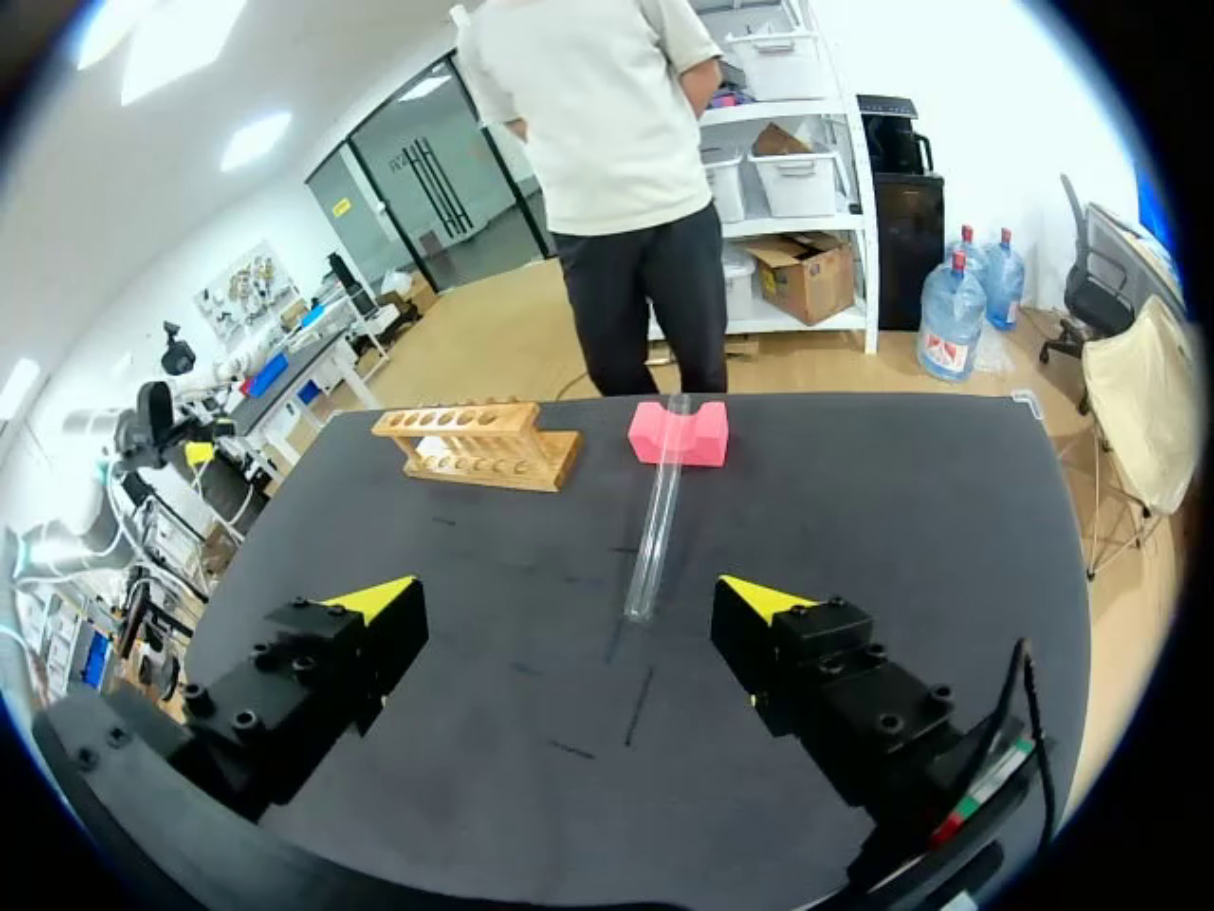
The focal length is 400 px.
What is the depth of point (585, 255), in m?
0.756
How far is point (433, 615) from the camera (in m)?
0.331
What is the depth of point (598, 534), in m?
0.333
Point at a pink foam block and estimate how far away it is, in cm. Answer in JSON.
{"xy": [702, 435], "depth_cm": 31.8}
